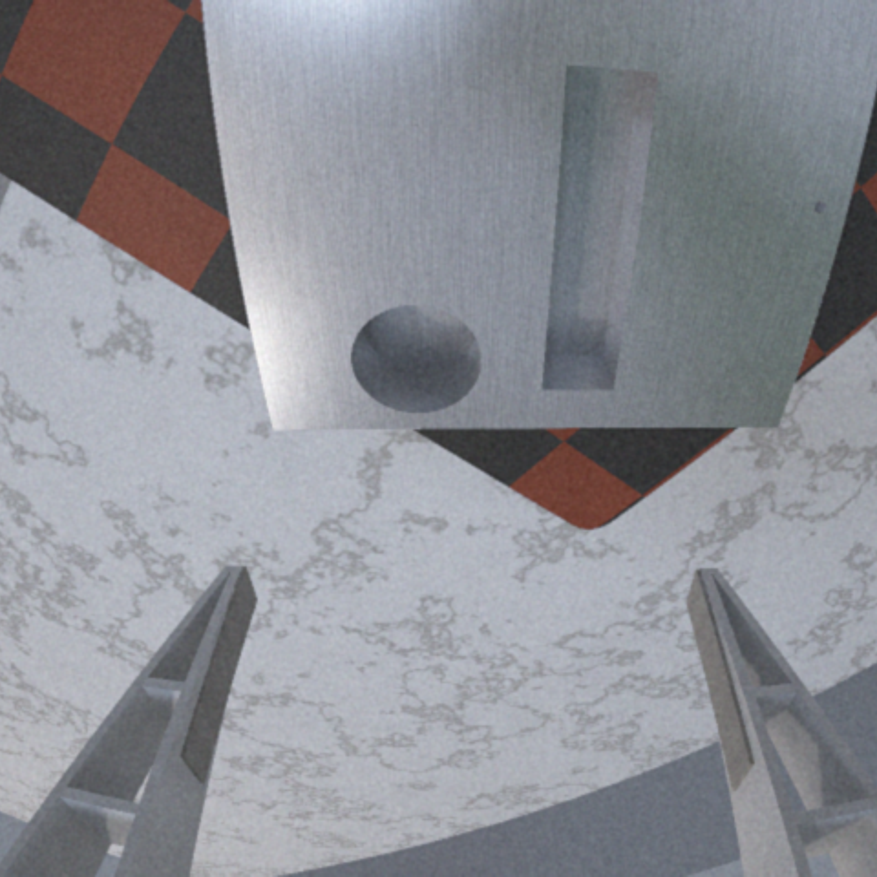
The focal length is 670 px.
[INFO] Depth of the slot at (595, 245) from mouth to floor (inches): 0.9 inches
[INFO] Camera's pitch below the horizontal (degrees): 49°
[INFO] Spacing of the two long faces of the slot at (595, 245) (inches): 1.1 inches
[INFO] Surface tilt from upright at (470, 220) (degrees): 90°
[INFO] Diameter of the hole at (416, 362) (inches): 1.8 inches
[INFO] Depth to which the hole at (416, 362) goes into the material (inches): 1.1 inches
